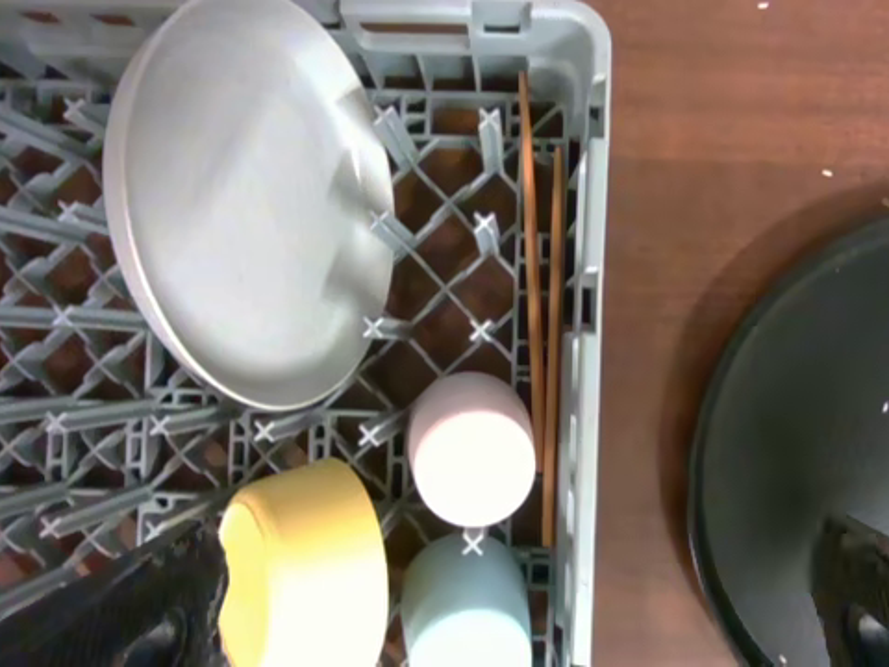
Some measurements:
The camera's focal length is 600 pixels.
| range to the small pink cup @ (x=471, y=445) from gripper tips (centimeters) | 19.1 |
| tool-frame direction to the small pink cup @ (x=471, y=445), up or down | down |
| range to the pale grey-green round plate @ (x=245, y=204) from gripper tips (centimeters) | 24.0 |
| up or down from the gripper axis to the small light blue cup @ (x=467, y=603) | down |
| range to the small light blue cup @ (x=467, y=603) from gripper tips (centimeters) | 21.7 |
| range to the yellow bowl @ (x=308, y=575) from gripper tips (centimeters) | 21.3 |
